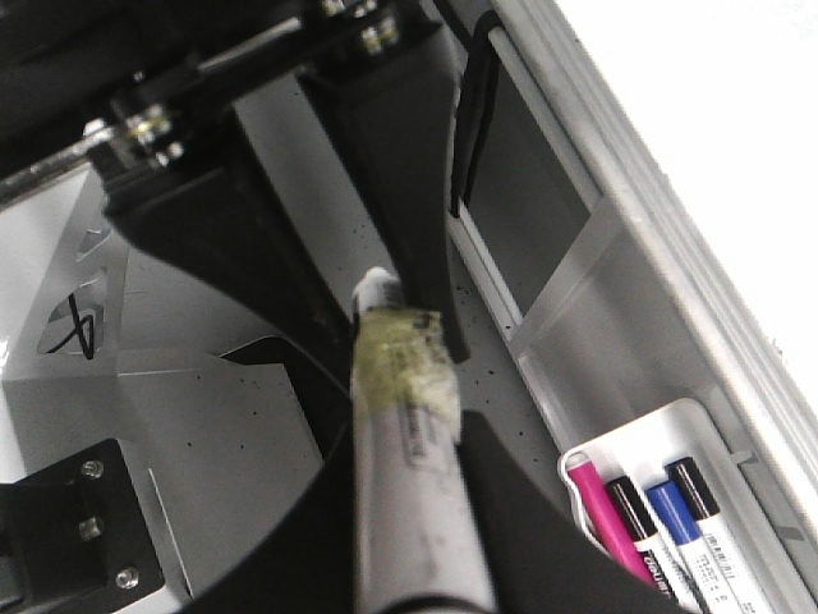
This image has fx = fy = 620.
<question>How far does the marker at pixel <683, 472> sit to either side of the jaws?</question>
<answer>right: 0.151 m</answer>
<question>By how much should the gripper move forward to bring its tips level with the marker at pixel <683, 472>?</question>
<answer>roughly 0.192 m</answer>
